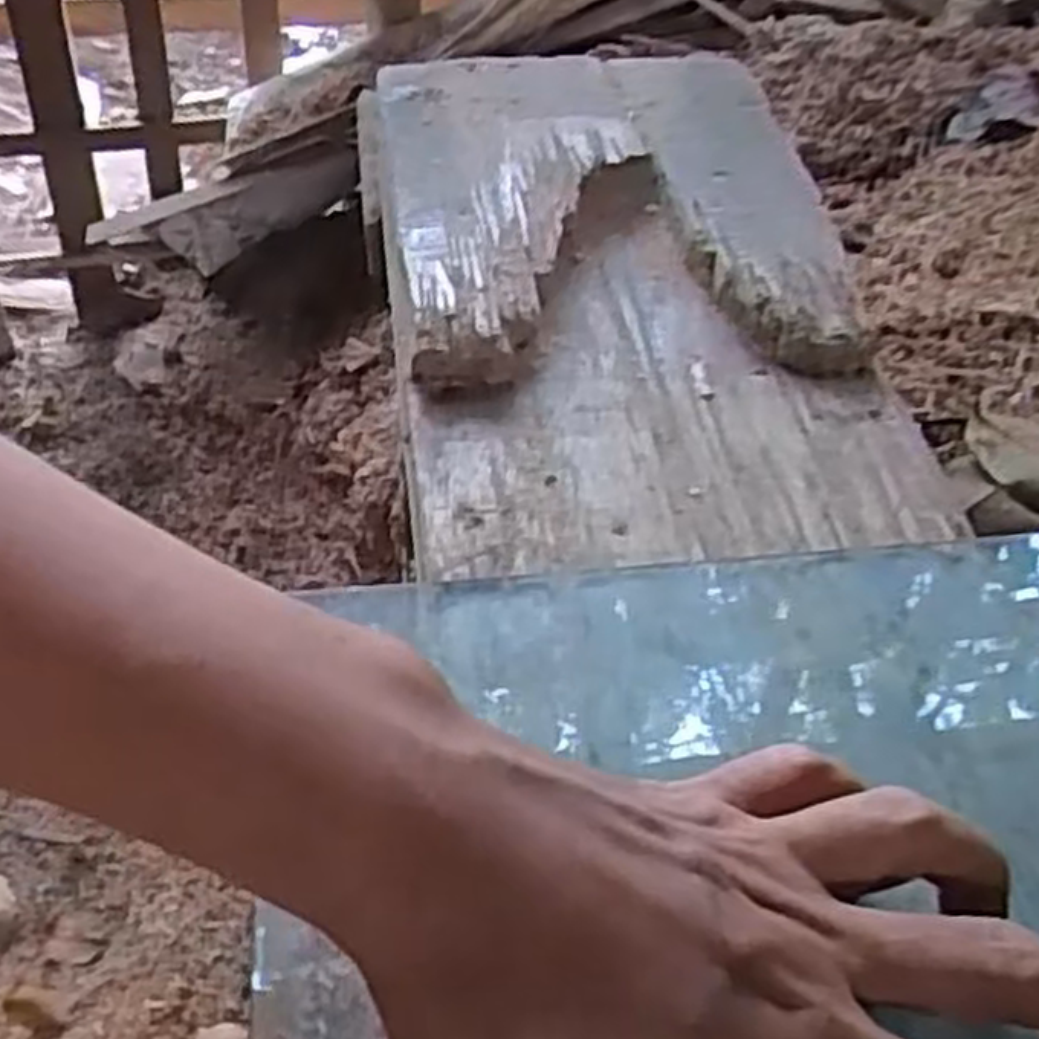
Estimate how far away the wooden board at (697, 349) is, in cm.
47.0
